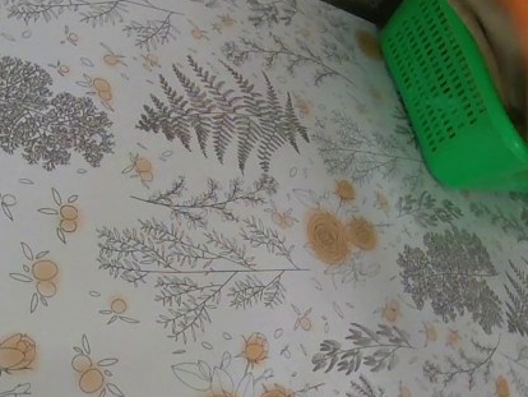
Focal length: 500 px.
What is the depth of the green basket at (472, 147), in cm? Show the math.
Physical size ≈ 8.5 cm
Edge pixels: (411, 119), (490, 79)
Apparent size = sqrt((490 - 411)^2 + (119 - 79)^2) = 89 px
Depth = focal length * physical size / apparent size = 500 * 8.5 / 89 = 47.8 cm
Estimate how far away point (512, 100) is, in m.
0.420
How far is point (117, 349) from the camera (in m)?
0.260
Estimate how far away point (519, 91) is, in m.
0.414
